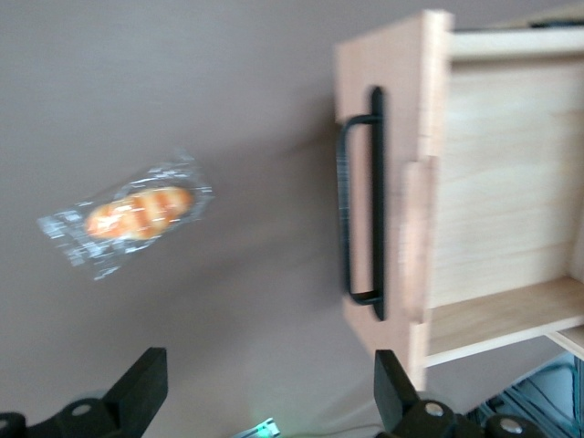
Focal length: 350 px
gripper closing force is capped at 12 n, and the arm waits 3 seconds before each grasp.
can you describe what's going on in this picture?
a bread roll in clear plastic wrap is lying on a plain grey surface, with a light wooden box or cabinet off to the right that has a black handle. the dark fingers of a gripper poke in along the bottom edge, and the whole shot is a bit blurry.
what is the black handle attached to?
the light wooden panel
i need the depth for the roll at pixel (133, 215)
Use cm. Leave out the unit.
46.7
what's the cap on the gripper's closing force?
12 n
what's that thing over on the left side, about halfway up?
it's a bread roll in a clear plastic wrapper.
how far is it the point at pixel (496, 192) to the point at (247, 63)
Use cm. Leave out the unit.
34.7
